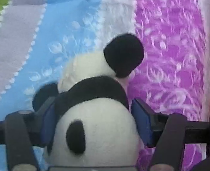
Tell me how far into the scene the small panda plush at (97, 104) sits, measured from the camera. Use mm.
131
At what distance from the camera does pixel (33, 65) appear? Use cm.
23.3
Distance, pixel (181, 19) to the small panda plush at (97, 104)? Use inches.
6.4
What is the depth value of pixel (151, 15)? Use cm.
25.1
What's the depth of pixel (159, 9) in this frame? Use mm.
255
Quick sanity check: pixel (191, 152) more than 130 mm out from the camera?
yes
